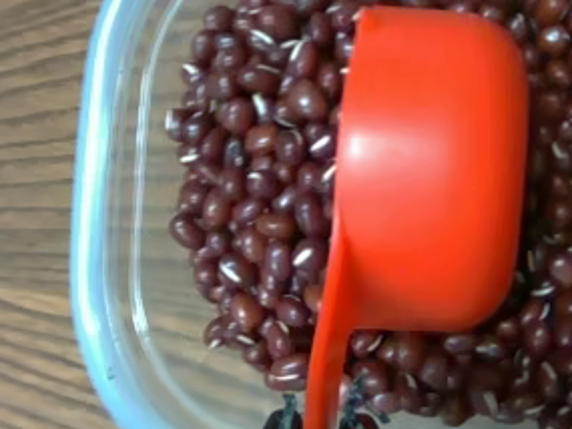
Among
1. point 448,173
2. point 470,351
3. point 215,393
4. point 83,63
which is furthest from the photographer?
point 83,63

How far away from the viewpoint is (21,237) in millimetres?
248

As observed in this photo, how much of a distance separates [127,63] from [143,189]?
0.084 feet

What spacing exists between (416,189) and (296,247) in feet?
0.125

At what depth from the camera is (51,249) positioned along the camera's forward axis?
0.788 feet

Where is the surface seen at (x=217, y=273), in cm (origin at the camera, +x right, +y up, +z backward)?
(-1.4, -1.2, -14.0)

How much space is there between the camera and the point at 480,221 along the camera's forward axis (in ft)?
0.313

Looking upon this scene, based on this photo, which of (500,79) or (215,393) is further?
(215,393)

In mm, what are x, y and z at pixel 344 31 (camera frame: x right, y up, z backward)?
(11, 36, -126)

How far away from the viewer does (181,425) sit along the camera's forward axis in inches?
4.77

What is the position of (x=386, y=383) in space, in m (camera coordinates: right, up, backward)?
(0.020, -0.033, -0.128)

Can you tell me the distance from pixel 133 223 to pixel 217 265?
0.063ft

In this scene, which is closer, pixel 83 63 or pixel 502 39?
pixel 502 39

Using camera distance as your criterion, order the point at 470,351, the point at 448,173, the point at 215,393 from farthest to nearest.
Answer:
the point at 215,393 → the point at 470,351 → the point at 448,173

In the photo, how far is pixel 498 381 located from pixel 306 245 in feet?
0.146

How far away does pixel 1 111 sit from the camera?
258 mm

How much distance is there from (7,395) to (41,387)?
0.018 meters

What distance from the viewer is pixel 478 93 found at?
97 mm

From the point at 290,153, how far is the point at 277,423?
0.187ft

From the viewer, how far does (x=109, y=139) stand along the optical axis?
131 millimetres

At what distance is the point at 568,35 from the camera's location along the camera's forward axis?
0.117 m

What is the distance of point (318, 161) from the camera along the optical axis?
12.7 cm

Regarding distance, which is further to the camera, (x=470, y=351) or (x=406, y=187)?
(x=470, y=351)
